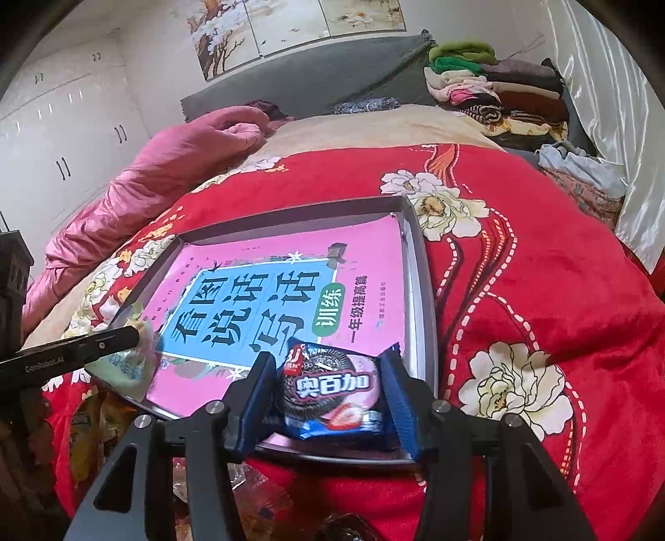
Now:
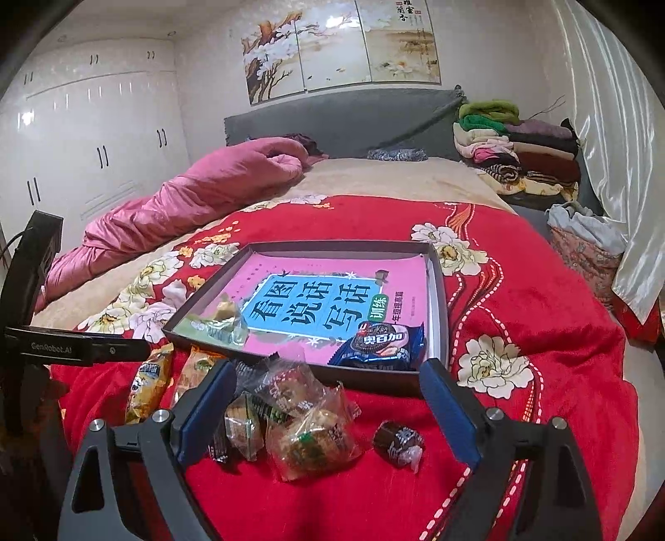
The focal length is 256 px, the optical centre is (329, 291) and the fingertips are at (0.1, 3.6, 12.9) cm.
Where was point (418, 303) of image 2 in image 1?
[390, 294]
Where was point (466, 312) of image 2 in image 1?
[467, 307]
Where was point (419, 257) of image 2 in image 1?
[389, 217]
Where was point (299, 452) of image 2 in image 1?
out of view
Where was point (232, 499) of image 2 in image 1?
out of view
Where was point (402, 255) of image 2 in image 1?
[367, 217]
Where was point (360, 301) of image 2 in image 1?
[303, 299]
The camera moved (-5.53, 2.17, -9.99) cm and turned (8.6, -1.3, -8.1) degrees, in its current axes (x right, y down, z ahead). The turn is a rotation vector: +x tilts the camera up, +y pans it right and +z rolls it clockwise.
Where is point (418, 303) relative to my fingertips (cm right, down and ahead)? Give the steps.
Same point in image 1: (390, 294)
Lens distortion: small
Without the rotation = (390, 294) rotated by (-8.6, 1.3, 8.1) degrees = (393, 342)
Parallax in y = 342 - 303 = 39 px
Pixels from centre = 342 - 291 = 51 px
Depth = (focal length × move down - pixels from centre × move ahead) / parallax = (256 × 2.17 - 51 × (-9.99)) / 39 = (555.52 - (-509.49)) / 39 = 1065.01 / 39 = 27.3 cm
Right of the camera ≈ 9.8 cm
Down from the camera ≈ 1.4 cm
From the fingertips = (right, down, depth) - fingertips = (9.8, 1.4, 27.3) - (0.1, 3.6, 12.9) = (9.7, -2.2, 14.4) cm
Between the fingers? no
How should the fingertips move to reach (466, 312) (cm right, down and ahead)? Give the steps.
Same point in image 1: (467, 307)
Lens distortion: significant, but it mostly cancels in the depth
Without the rotation = (467, 307) rotated by (-8.6, 1.3, 8.1) degrees = (472, 367)
Parallax in y = 367 - 312 = 55 px
Pixels from centre = 367 - 291 = 76 px
Depth = (focal length × move down - pixels from centre × move ahead) / parallax = (256 × 2.17 - 76 × (-9.99)) / 55 = (555.52 - (-759.24)) / 55 = 1314.76 / 55 = 23.9 cm
Right of the camera ≈ 14.2 cm
Down from the camera ≈ 2.2 cm
From the fingertips = (right, down, depth) - fingertips = (14.2, 2.2, 23.9) - (0.1, 3.6, 12.9) = (14.1, -1.4, 11.0) cm
Between the fingers? no
